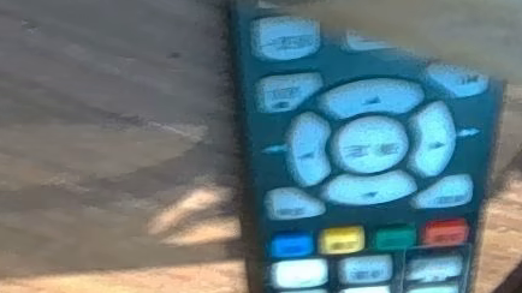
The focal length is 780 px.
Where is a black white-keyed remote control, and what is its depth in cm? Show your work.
Position in the image: (365, 119)
Edge pixels: (245, 180), (487, 169)
Span in the image = √((487 − 245)² + (180 − 169)²) = 242 px
True span ≈ 4.6 cm
Distance = focal length × true span ÷ span in the image = 780 × 4.6 ÷ 242 = 14.8 cm
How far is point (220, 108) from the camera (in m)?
0.165
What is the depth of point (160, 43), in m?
0.157
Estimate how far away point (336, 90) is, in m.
0.139
